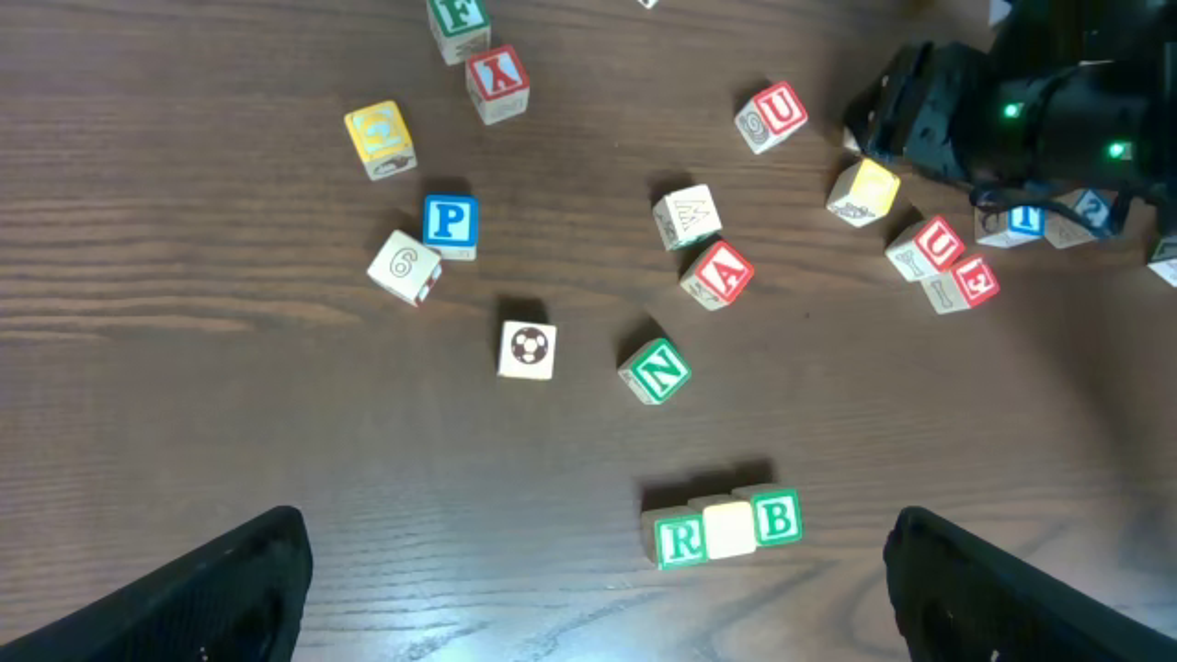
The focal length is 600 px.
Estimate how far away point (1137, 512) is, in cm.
43.8
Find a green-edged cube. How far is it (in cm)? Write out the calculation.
Position in the image: (775, 499)
Opposite edges: (763, 484), (774, 545)
Size in pixels = √((774 - 763)² + (545 - 484)²) = 62 px
Real size ≈ 3.6 cm
Distance from the camera = focal length × real size / size in pixels = 600 × 3.6 / 62 = 34.8 cm
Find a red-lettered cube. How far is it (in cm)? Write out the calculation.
Position in the image: (721, 273)
Opposite edges: (697, 301), (739, 254)
Size in pixels = √((739 - 697)² + (301 - 254)²) = 63 px
Real size ≈ 3.9 cm
Distance from the camera = focal length × real size / size in pixels = 600 × 3.9 / 63 = 37.1 cm
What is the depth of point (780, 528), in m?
0.354
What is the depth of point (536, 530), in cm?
35.8
